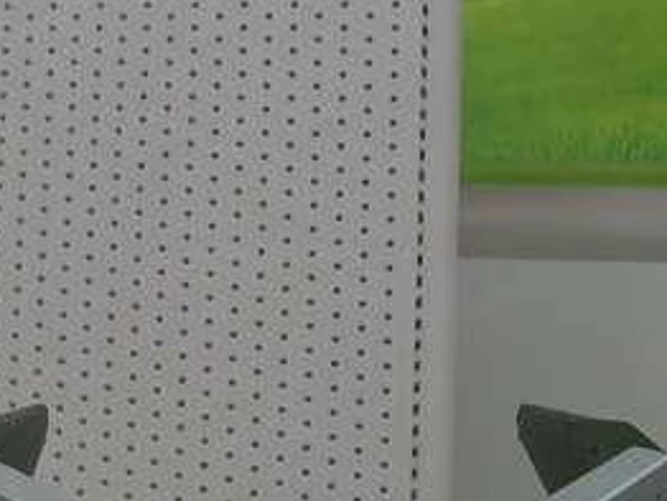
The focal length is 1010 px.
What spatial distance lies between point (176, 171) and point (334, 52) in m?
0.133

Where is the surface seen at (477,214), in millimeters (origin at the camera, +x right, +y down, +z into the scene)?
(163, -41, 1177)

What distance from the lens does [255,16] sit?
2.197 feet

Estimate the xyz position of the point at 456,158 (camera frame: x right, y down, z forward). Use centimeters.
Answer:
(8.1, -6.2, 68.2)

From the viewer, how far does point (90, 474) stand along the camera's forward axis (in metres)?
0.674

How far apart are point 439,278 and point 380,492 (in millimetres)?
144

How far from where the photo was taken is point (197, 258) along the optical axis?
67.1 centimetres

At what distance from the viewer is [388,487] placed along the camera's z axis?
66.3 cm

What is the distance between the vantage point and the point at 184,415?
671 millimetres

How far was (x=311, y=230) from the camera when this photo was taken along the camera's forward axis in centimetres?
66.7

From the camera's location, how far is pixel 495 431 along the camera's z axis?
118.1cm

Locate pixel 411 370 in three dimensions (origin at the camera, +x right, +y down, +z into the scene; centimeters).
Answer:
(4.9, 7.8, 66.6)

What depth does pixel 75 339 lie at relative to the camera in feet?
2.217

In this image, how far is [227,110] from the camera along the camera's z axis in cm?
67.0

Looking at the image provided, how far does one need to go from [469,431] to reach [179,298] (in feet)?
1.944
